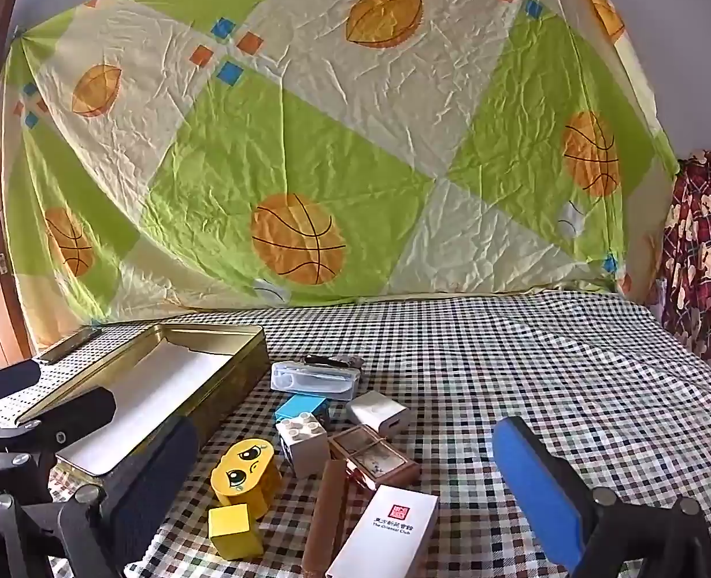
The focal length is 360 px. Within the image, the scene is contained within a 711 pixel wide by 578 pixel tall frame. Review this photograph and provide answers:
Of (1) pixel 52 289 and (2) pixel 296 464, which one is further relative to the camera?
(1) pixel 52 289

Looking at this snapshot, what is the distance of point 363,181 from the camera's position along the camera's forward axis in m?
0.543

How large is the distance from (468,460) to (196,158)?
1.898 feet

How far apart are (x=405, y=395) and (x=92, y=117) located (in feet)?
2.424

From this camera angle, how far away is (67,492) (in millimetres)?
201

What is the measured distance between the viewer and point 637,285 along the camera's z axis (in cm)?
55.2

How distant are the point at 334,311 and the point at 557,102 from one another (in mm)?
551

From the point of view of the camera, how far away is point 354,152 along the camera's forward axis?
531 millimetres

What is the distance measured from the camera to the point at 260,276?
598 millimetres

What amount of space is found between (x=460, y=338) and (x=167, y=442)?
424 mm

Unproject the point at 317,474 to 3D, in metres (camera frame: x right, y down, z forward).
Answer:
(-0.029, 0.144, 0.248)

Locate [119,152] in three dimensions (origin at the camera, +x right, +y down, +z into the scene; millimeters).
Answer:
(-433, -264, 521)

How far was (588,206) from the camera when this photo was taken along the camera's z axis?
0.528 meters

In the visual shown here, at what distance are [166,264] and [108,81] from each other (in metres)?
0.405

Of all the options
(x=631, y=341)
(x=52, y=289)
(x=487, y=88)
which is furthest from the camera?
(x=52, y=289)

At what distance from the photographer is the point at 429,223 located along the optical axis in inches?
22.01

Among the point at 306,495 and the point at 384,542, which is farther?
the point at 306,495

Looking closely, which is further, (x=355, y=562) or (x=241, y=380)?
(x=241, y=380)

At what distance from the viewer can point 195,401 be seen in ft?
0.924

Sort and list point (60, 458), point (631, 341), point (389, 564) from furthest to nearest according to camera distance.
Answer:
point (631, 341) > point (60, 458) > point (389, 564)

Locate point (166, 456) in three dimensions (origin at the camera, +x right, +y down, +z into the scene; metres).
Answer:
(-0.051, 0.045, 0.079)

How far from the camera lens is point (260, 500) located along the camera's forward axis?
205 millimetres

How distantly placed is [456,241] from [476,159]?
14.2 centimetres
